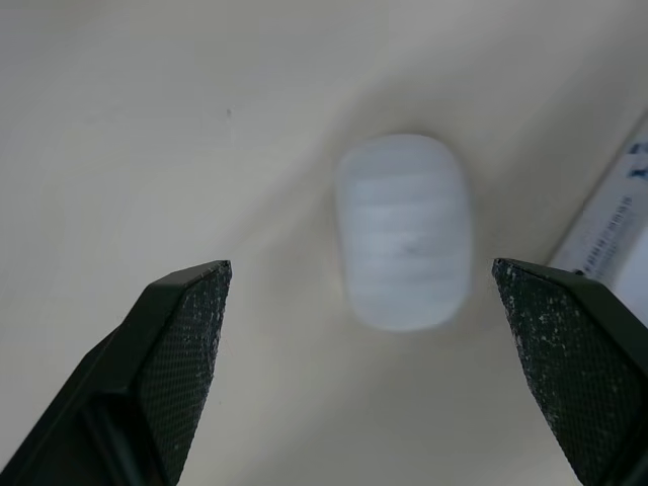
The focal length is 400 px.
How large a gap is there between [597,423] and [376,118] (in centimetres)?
9.6

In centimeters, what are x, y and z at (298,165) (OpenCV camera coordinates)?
(-0.9, -2.5, 12.8)

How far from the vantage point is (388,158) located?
0.116 meters

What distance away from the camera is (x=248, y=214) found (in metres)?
0.130

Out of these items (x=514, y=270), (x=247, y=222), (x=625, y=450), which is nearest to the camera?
(x=625, y=450)

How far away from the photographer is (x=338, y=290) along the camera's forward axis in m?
0.127

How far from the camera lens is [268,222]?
13.0 centimetres

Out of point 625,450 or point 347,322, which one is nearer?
point 625,450

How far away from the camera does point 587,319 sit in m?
0.067

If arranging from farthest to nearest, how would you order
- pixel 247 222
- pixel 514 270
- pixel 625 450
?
pixel 247 222, pixel 514 270, pixel 625 450

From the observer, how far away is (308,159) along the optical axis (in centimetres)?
12.7

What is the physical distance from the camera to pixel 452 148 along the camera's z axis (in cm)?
12.0

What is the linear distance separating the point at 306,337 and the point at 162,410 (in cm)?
6.7

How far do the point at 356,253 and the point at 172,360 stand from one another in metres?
0.065

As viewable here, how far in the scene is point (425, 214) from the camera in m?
0.112

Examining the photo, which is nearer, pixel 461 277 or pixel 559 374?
pixel 559 374

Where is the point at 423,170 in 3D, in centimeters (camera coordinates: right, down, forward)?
(2.8, -2.1, 11.3)

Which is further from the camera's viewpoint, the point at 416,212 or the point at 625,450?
the point at 416,212

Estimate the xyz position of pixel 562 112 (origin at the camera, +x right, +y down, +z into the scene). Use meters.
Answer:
(0.071, -0.039, 0.118)

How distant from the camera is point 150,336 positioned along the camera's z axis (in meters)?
0.062

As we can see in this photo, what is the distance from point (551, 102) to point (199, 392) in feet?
0.408

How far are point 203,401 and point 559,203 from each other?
114 millimetres

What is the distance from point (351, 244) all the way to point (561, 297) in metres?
0.059
